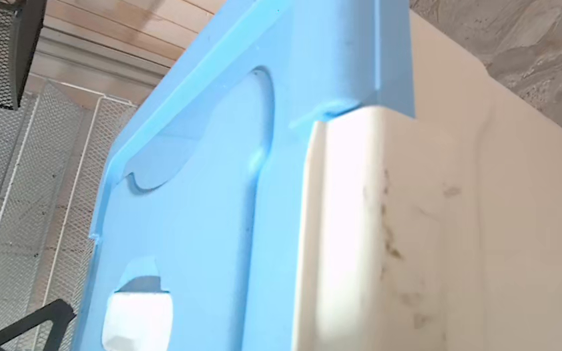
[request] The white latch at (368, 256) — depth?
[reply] roughly 8.1 cm
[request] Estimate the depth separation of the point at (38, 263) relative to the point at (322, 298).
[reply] roughly 57.1 cm
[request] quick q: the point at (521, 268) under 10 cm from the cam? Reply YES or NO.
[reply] NO
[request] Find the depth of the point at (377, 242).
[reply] roughly 8.1 cm
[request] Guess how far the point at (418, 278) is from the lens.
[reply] roughly 8.4 cm
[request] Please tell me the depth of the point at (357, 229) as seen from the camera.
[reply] roughly 8.3 cm
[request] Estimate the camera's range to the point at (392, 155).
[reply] roughly 8.6 cm
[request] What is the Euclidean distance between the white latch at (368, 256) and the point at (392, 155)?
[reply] roughly 1.9 cm
